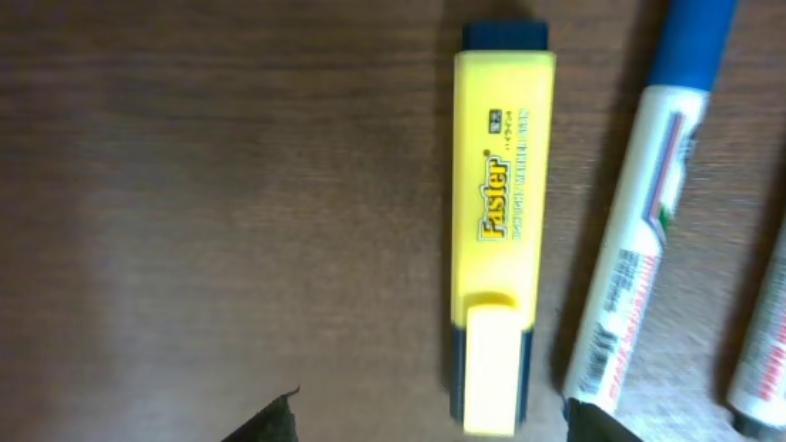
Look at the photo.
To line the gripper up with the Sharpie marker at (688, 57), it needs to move 6 cm to the right.
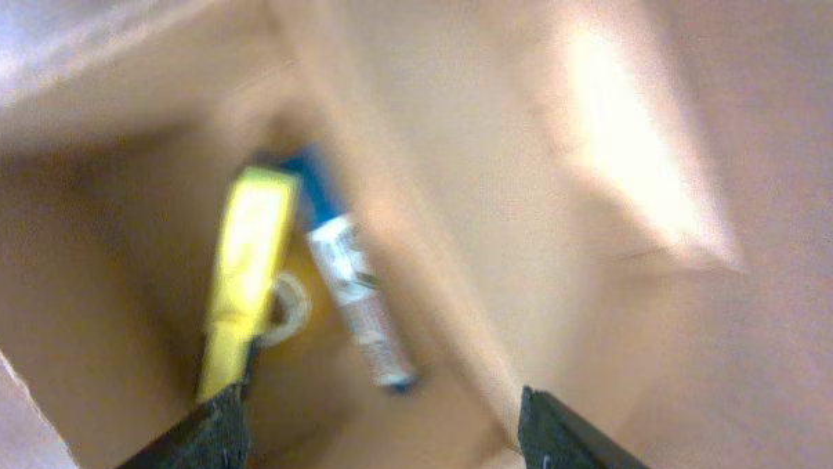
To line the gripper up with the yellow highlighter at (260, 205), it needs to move 6 cm to the left.
